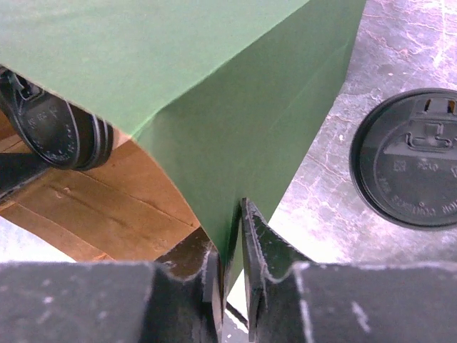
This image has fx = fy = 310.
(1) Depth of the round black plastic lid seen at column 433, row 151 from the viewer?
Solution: 7.2 inches
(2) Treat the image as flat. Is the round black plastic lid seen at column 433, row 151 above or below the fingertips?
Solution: above
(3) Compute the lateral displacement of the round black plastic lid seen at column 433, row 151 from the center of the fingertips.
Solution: 4.7 inches right
